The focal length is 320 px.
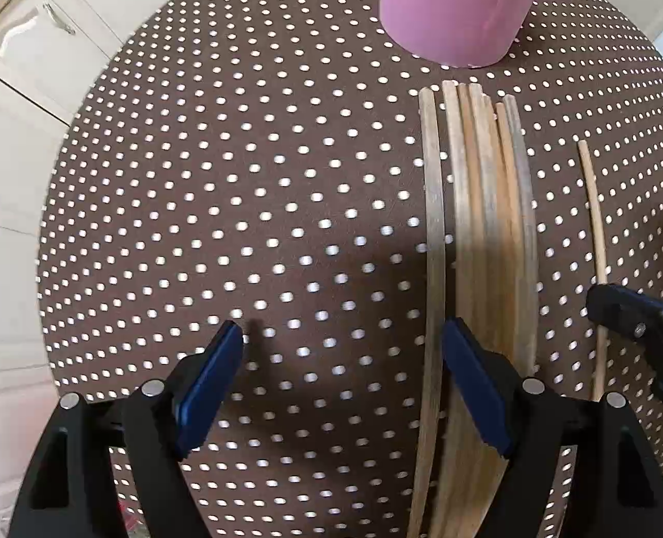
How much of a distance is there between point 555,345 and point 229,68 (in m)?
0.216

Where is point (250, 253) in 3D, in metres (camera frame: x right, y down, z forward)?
(-0.034, -0.006, 0.132)

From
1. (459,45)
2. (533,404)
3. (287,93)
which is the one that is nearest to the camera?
(533,404)

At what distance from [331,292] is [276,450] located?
0.251ft

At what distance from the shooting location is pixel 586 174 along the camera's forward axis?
0.117m

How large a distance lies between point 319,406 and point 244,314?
5.0 cm

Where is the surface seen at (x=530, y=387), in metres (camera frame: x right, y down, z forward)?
(0.052, 0.033, 0.068)

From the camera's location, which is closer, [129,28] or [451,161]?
[451,161]

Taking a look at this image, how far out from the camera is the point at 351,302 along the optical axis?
0.415 ft

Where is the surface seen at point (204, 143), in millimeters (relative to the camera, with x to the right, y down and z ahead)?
(-64, -62, 141)

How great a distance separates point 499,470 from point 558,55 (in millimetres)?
230

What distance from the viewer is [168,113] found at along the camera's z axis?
0.143 m

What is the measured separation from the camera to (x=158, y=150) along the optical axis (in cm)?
14.2

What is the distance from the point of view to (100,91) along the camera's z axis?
15.4cm

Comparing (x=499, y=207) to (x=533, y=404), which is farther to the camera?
(x=499, y=207)

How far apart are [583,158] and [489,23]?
83mm

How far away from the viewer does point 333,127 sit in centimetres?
13.3

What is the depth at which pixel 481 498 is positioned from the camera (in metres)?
0.108

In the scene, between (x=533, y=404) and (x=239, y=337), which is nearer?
(x=533, y=404)

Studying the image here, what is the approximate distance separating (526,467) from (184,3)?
29.9 centimetres

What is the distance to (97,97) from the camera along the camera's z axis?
0.505 ft

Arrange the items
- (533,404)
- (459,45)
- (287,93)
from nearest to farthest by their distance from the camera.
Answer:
(533,404)
(459,45)
(287,93)

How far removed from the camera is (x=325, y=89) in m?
0.135
